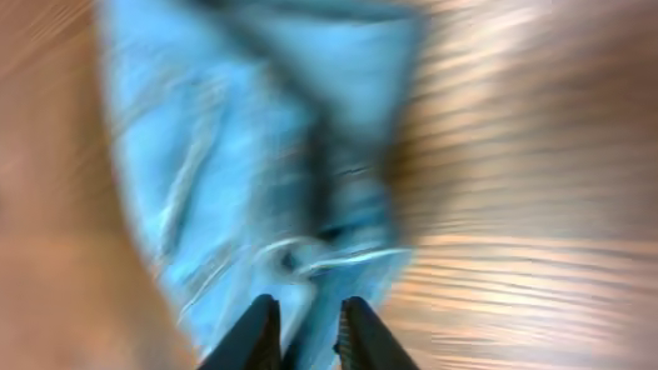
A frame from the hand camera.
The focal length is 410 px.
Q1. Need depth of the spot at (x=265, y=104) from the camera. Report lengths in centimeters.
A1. I'd say 23.2 cm.

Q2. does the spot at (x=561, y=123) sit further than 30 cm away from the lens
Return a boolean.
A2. false

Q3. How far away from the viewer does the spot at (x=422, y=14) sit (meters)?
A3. Maybe 0.197 m.

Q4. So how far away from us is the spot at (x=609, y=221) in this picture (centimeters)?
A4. Looks like 19.5 cm.

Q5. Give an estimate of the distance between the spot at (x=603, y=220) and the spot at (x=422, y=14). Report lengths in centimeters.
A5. approx 13.0 cm

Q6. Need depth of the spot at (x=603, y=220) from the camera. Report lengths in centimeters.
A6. The depth is 19.6 cm.

